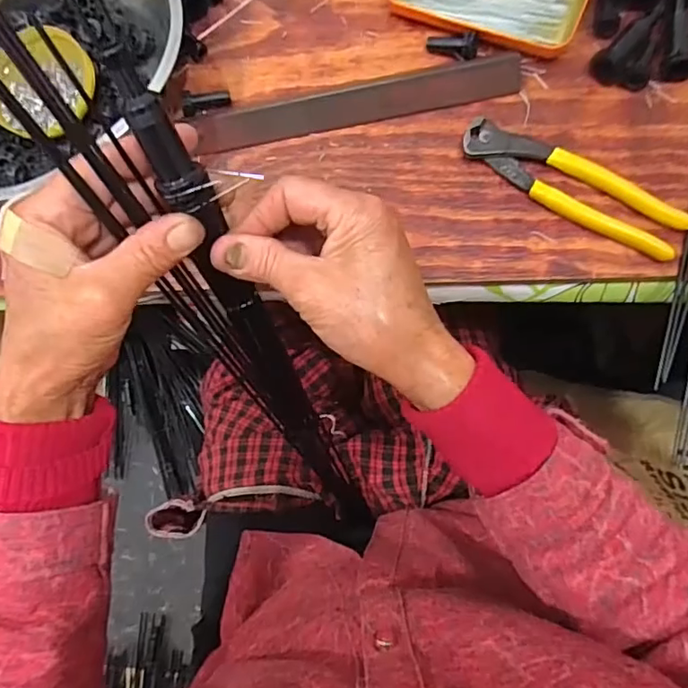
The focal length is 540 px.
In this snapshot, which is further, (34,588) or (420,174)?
(420,174)

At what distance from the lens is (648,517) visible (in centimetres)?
27.7

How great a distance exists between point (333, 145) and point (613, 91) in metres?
0.211

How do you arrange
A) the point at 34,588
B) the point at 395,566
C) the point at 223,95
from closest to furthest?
1. the point at 34,588
2. the point at 395,566
3. the point at 223,95

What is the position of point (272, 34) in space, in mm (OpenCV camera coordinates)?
(-59, -253, 446)

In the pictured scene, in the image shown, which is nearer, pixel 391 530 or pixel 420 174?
pixel 420 174

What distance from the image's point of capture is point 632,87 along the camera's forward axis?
40.0 centimetres

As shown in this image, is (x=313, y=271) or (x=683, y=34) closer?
(x=313, y=271)

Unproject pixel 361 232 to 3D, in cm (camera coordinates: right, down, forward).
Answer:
(0.9, -5.3, 26.1)

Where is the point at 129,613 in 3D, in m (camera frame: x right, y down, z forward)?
(-0.467, 0.588, 1.180)

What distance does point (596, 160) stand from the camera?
40.1cm

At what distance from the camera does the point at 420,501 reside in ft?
1.676

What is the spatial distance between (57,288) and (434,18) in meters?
0.351

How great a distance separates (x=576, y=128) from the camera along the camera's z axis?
404mm

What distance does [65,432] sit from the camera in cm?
27.8

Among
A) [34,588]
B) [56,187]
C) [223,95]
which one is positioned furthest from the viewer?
[223,95]

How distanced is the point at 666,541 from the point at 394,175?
294 mm

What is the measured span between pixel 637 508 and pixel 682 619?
0.173ft

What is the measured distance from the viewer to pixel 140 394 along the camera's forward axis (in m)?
1.159

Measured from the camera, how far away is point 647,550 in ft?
0.891

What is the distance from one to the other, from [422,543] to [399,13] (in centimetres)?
42.0

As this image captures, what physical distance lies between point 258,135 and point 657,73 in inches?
11.77

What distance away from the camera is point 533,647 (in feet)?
0.789
